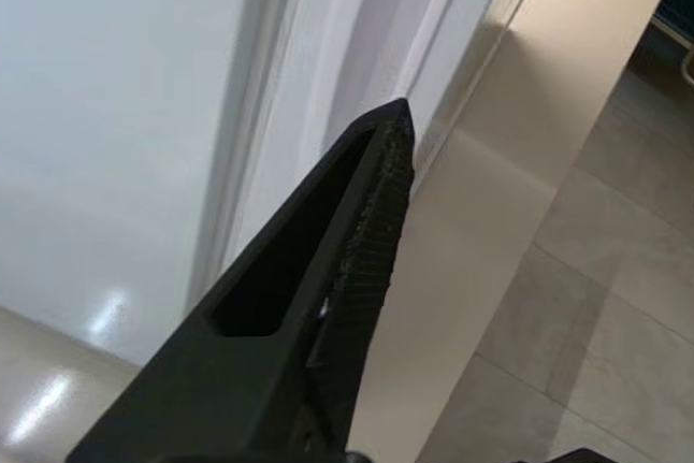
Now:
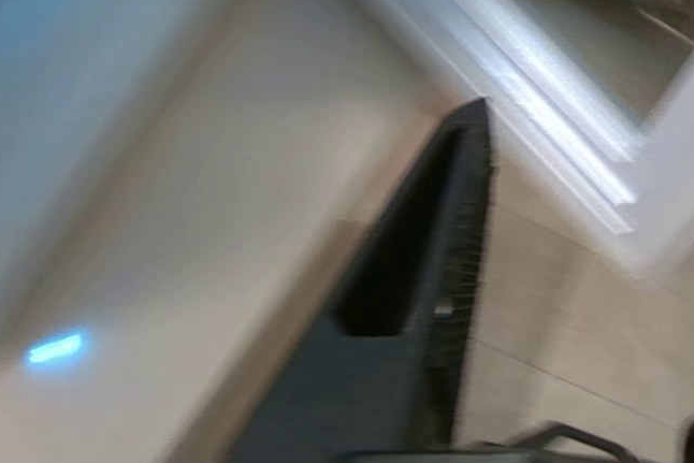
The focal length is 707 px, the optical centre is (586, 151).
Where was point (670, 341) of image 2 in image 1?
[687, 391]
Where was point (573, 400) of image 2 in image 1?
[595, 439]
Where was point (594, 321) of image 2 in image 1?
[617, 365]
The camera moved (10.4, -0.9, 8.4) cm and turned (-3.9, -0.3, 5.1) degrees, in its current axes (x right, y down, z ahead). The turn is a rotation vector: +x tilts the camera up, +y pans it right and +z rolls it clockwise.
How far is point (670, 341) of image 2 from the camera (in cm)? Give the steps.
In image 1: (687, 391)
Lens distortion: small
With the camera's turn undone = (687, 391) rotated by (3.9, 0.3, -5.1) degrees = (707, 329)
Parallax in x = 707 − 670 = 37 px
Pixels from centre = 707 − 586 = 121 px
Depth = (focal length × move right − pixels from centre × move ahead) / parallax = (707 × 10.4 − 121 × 8.4) / 37 = (7352.8 − 1016.4) / 37 = 6336.4 / 37 = 171.3 cm
